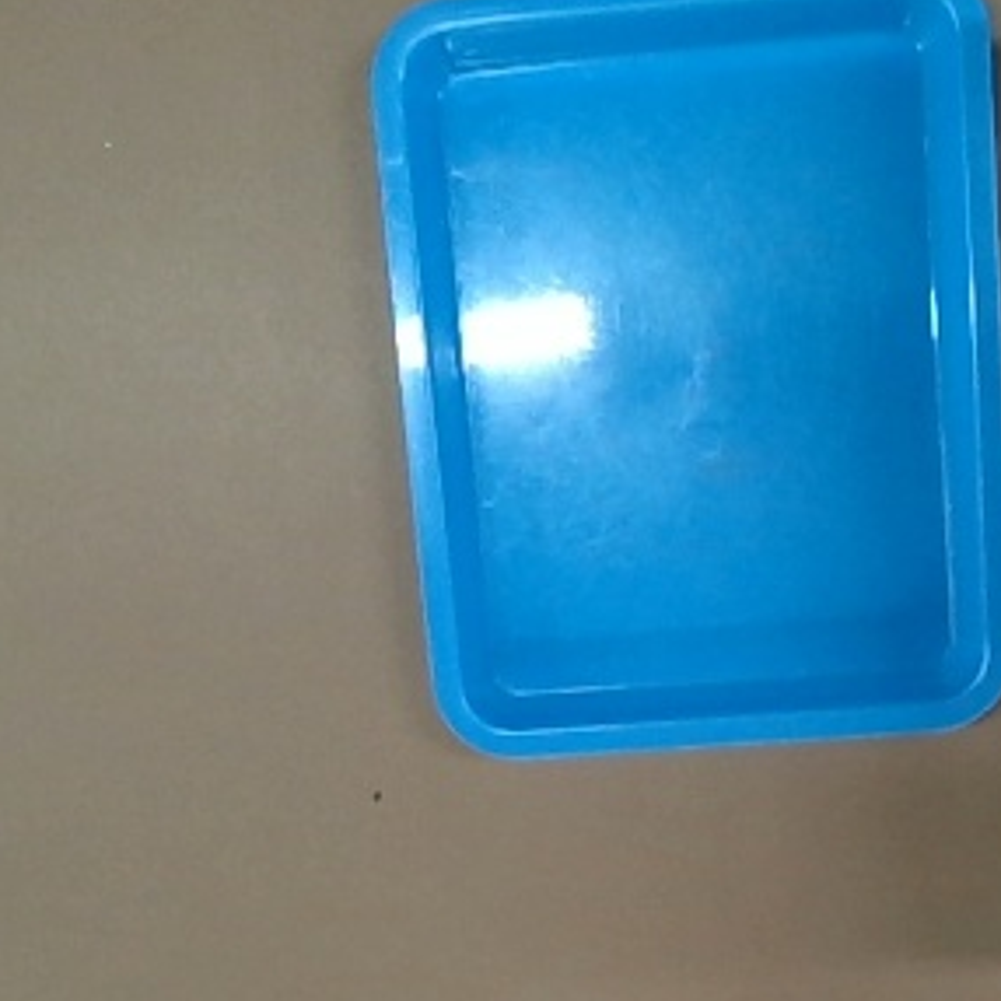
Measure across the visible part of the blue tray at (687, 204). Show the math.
Real span ≈ 26.4 cm
Edge pixels: (402, 375), (999, 337)
Span in the image = sqrt((999 - 402)^2 + (375 - 337)^2) = 598 px
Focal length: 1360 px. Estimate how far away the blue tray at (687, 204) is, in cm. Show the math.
Distance from the camera = focal length * real span / span in the image = 1360 * 26.4 / 598 = 60.0 cm
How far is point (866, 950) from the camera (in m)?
0.663
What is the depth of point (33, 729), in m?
0.661
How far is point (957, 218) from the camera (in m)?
0.587
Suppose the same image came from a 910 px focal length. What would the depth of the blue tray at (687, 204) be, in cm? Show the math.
Distance from the camera = focal length * real span / span in the image = 910 * 26.4 / 598 = 40.2 cm
